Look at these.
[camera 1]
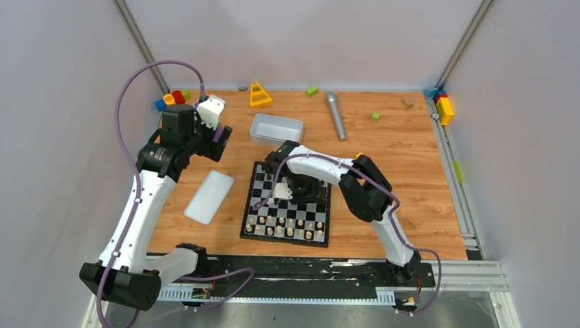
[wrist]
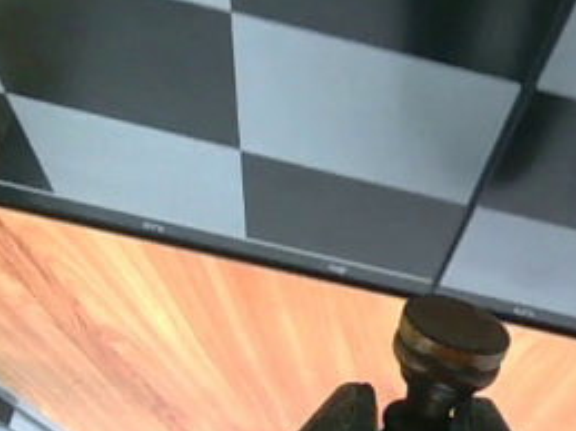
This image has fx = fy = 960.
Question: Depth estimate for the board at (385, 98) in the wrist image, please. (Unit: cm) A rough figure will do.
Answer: 11 centimetres

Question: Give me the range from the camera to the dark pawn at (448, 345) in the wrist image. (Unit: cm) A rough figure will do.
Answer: 12 centimetres

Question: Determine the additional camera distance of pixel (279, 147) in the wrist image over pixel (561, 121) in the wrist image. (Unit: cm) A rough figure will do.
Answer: 2 centimetres

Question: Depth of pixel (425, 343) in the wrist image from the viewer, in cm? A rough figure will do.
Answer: 12 centimetres

